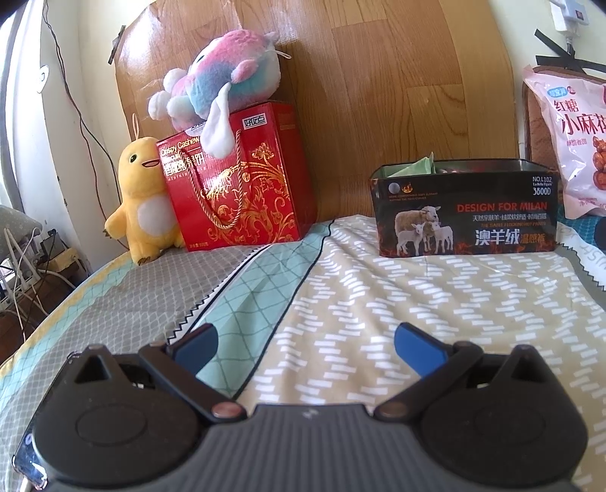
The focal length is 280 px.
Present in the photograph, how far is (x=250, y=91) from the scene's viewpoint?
0.29 meters

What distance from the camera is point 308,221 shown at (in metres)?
0.40

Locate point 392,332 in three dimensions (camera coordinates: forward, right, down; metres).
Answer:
(0.170, 0.053, 0.047)

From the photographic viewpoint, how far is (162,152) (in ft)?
1.17

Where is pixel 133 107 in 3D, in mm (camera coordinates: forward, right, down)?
(444, -374, -321)

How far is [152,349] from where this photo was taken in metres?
0.09

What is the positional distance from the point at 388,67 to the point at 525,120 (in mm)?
222

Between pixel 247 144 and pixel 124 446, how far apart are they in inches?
13.44

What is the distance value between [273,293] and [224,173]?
0.639 feet

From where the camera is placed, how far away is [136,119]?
0.46 m

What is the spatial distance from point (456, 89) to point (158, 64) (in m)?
0.52

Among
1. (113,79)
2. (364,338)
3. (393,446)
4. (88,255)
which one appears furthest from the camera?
(88,255)

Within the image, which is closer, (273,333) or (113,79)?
(273,333)

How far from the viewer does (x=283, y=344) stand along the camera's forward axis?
184 millimetres

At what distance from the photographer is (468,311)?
170 millimetres

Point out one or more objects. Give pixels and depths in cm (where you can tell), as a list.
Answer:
- pastel plush (223, 80): 26.3 cm
- wooden headboard (378, 94): 33.8 cm
- black tin box (464, 212): 22.3 cm
- router (19, 261)
- yellow plush (142, 200): 38.4 cm

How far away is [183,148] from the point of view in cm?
34.6

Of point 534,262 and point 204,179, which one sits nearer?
point 534,262
